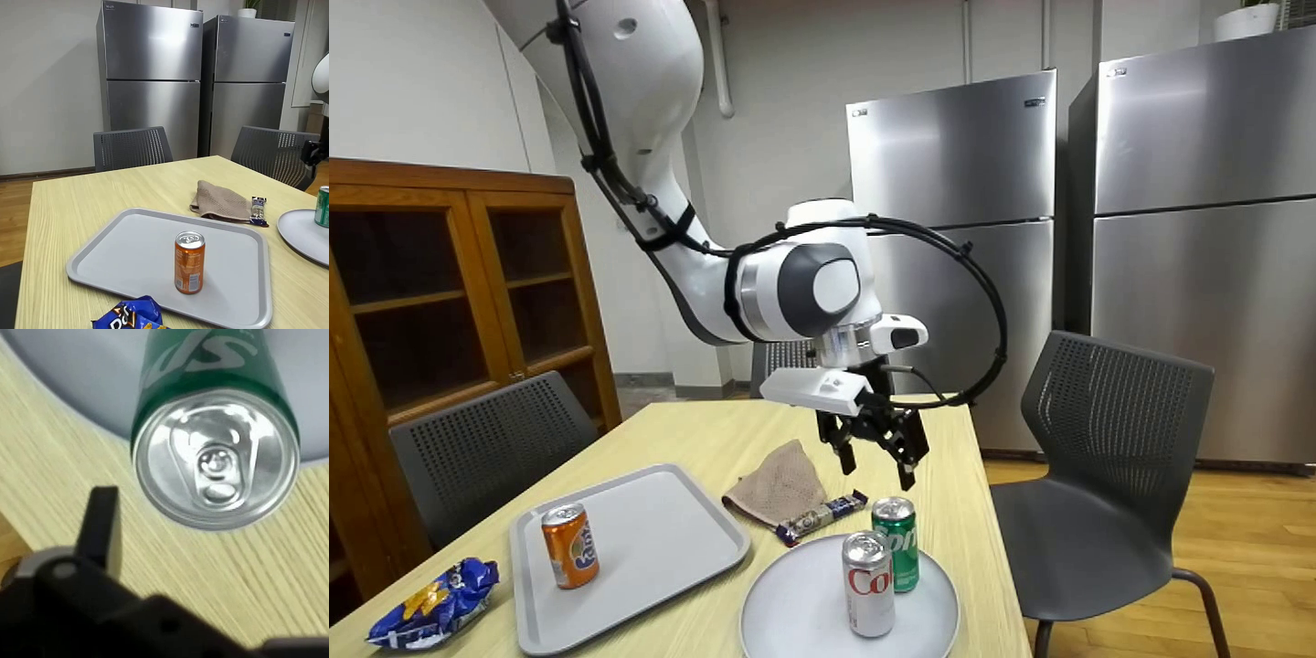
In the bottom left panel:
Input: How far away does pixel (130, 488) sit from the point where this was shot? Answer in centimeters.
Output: 32.6
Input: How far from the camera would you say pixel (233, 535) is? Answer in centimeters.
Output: 33.8
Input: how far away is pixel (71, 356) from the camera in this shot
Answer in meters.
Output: 0.281
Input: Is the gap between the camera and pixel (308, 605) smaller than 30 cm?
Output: no
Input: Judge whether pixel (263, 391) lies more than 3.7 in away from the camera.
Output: yes
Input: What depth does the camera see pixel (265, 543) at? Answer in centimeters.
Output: 33.9
